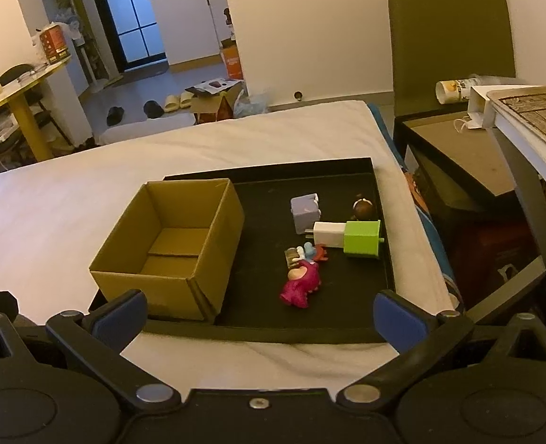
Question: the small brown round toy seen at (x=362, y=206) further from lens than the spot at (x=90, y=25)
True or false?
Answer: False

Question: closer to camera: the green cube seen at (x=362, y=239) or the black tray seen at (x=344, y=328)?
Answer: The black tray

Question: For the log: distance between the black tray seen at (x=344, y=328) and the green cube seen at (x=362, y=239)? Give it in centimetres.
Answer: 12.6 cm

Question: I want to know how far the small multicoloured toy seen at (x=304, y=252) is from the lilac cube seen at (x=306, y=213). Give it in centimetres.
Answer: 5.9 cm

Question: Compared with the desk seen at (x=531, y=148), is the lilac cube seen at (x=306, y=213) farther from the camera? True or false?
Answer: True

